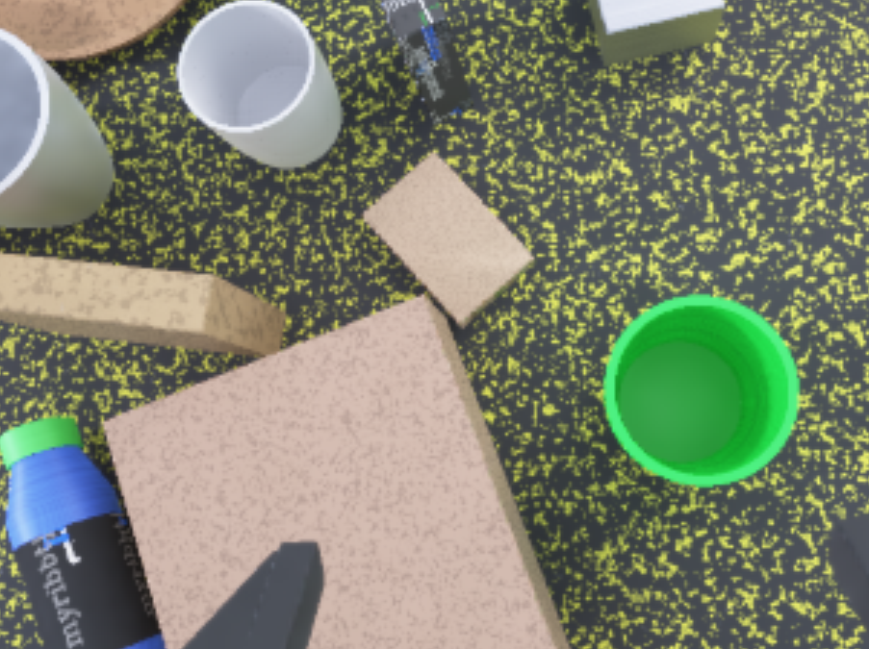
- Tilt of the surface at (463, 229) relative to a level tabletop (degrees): 0
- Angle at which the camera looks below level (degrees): 76
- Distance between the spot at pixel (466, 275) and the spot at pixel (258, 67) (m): 0.14
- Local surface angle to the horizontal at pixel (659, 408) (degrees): 0
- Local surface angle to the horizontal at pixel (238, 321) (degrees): 90
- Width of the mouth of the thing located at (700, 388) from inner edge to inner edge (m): 0.06
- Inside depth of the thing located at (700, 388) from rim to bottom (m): 0.06
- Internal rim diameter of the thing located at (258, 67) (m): 0.06
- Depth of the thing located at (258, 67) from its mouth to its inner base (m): 0.05
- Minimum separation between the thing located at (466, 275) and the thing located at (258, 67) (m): 0.04
